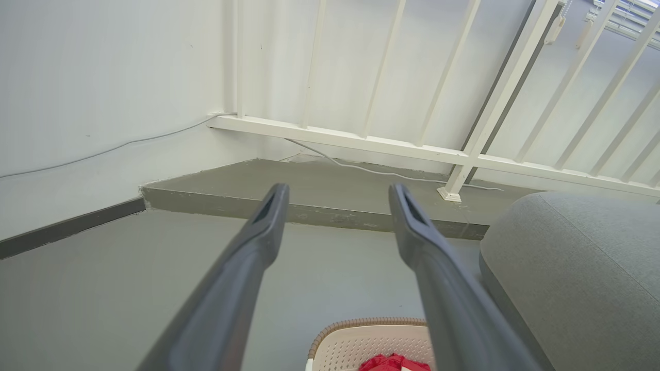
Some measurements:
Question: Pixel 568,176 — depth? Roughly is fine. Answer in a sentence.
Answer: The estimated depth of pixel 568,176 from the camera is 0.90 metres.

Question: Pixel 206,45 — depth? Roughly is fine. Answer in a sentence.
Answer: The estimated depth of pixel 206,45 from the camera is 0.62 metres.

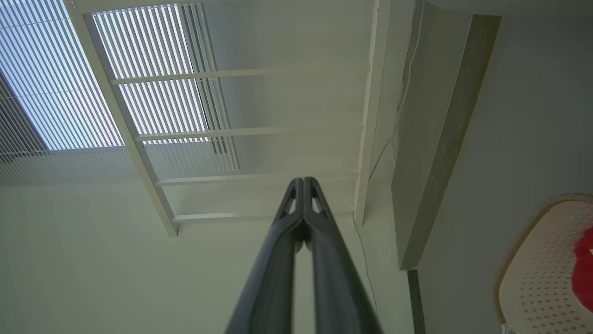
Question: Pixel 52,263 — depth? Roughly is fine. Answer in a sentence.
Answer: The estimated depth of pixel 52,263 from the camera is 1.02 metres.

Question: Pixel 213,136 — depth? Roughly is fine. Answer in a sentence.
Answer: The estimated depth of pixel 213,136 from the camera is 0.80 metres.

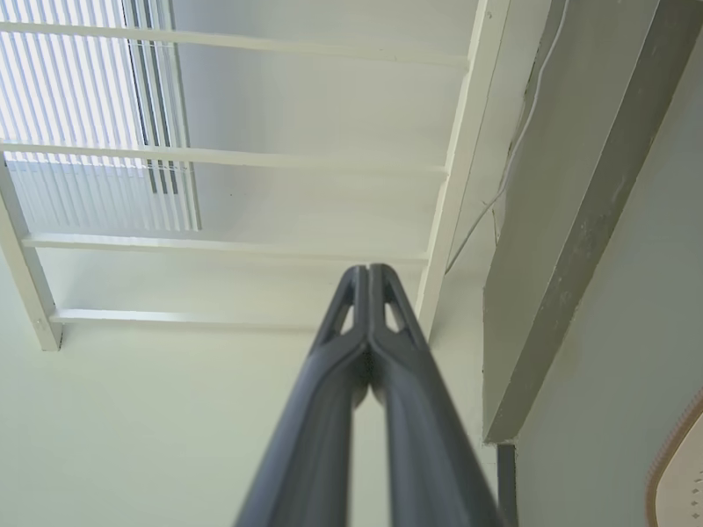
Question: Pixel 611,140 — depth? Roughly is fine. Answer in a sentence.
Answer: The estimated depth of pixel 611,140 from the camera is 0.61 metres.

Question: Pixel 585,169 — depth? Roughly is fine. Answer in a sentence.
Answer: The estimated depth of pixel 585,169 from the camera is 0.66 metres.

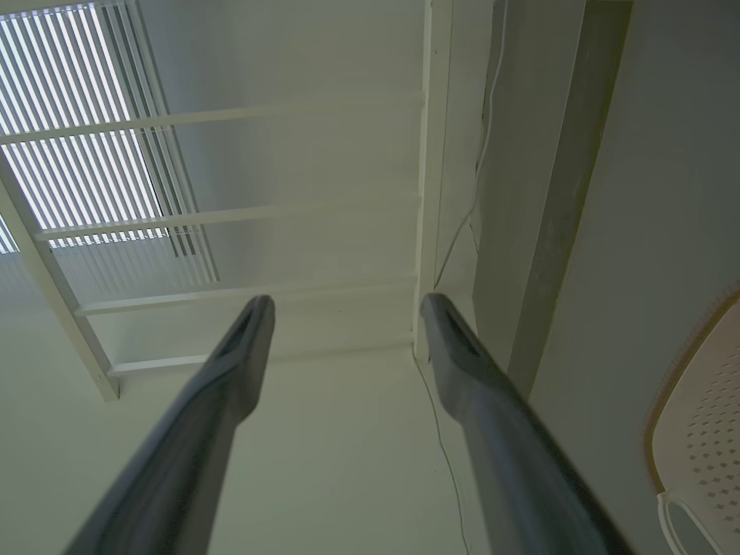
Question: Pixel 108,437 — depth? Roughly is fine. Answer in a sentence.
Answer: The estimated depth of pixel 108,437 from the camera is 0.93 metres.

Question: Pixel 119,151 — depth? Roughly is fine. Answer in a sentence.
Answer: The estimated depth of pixel 119,151 from the camera is 0.74 metres.

